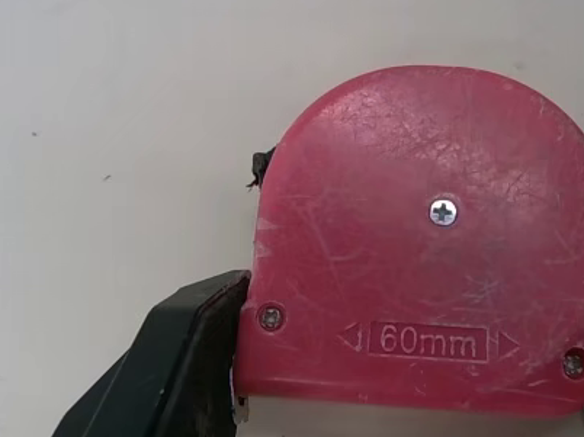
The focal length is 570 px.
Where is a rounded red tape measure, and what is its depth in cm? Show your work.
Location: (435, 244)
Opposite edges: (421, 406), (447, 68)
Span in pixels = √((447 - 421)² + (406 - 68)²) = 339 px
Actual span ≈ 5.3 cm
Depth = focal length · actual span / span in pixels = 570 · 5.3 / 339 = 8.9 cm
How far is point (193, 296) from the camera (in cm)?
8.5
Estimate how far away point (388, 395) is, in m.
0.08
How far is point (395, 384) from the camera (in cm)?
8.2
